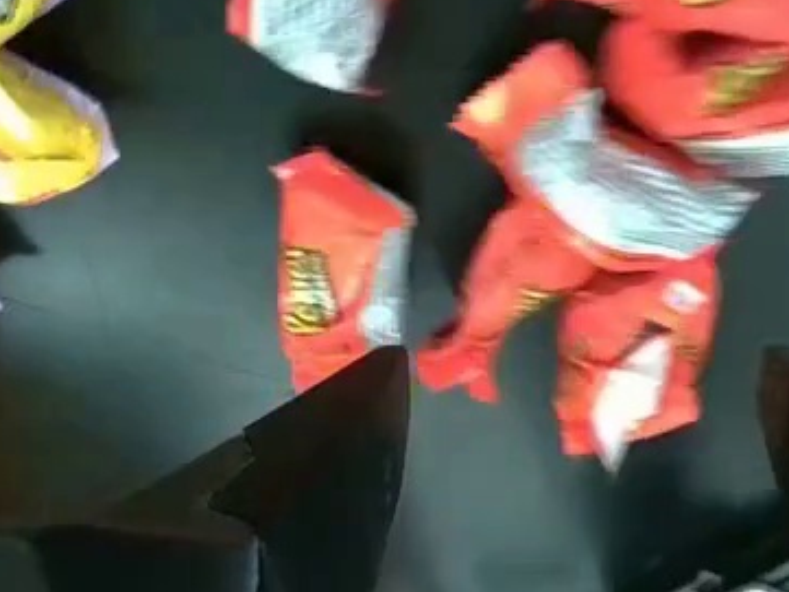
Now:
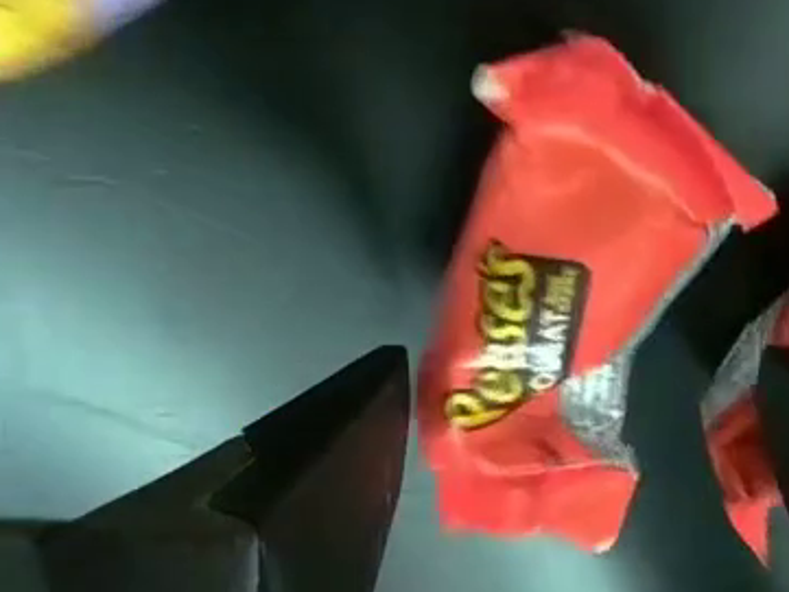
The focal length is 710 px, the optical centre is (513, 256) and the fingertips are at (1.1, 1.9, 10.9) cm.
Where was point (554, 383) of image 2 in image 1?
[337, 312]
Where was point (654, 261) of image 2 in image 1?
[357, 248]
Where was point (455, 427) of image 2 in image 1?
[289, 333]
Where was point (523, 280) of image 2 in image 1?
[300, 259]
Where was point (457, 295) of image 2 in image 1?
[279, 265]
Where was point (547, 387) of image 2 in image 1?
[334, 314]
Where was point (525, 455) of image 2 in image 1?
[336, 350]
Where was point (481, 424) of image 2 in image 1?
[306, 333]
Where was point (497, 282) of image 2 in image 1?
[289, 260]
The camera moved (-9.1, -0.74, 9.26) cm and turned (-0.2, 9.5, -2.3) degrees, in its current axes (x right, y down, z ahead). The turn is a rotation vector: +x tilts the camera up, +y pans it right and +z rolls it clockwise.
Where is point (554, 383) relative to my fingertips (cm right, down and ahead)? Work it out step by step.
Match in image 1: (337, 312)
Lens distortion: small
Without the rotation = (337, 312) rotated by (0.2, -9.5, 2.3) degrees = (203, 303)
Parallax in x = 203 − 554 = -351 px
Pixels from centre = 203 − 513 = -310 px
Depth = (focal length × move right − pixels from centre × move ahead) ÷ parallax = (710 × (-9.1) − (-310) × 9.26) ÷ (-351) = (-6461 − (-2870.6)) ÷ (-351) = -3590.4 ÷ (-351) = 10.2 cm
Right of the camera = (x − centre x) × depth ÷ focal length = (554 − 513) × 10.2 ÷ 710 = 0.6 cm
Down from the camera = (y − centre y) × depth ÷ focal length = (383 − 256) × 10.2 ÷ 710 = 1.8 cm
From the fingertips = (right, down, depth) − fingertips = (0.6, 1.8, 10.2) − (1.1, 1.9, 10.9) = (-0.5, -0.1, -0.7) cm
Would closing now pinch that exact spot? yes
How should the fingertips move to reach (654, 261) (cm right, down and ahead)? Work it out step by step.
Match in image 1: (357, 248)
Lens distortion: small
Without the rotation = (357, 248) rotated by (0.2, -9.5, 2.3) degrees = (228, 236)
Parallax in x = 228 − 654 = -426 px
Pixels from centre = 228 − 513 = -285 px
Depth = (focal length × move right − pixels from centre × move ahead) ÷ parallax = (710 × (-9.1) − (-285) × 9.26) ÷ (-426) = (-6461 − (-2639.1)) ÷ (-426) = -3821.9 ÷ (-426) = 9.0 cm
Right of the camera = (x − centre x) × depth ÷ focal length = (654 − 513) × 9.0 ÷ 710 = 1.8 cm
Down from the camera = (y − centre y) × depth ÷ focal length = (261 − 256) × 9.0 ÷ 710 = 0.1 cm
From the fingertips = (right, down, depth) − fingertips = (1.8, 0.1, 9.0) − (1.1, 1.9, 10.9) = (0.7, -1.8, -1.9) cm
Would closing now pinch that exact spot? no
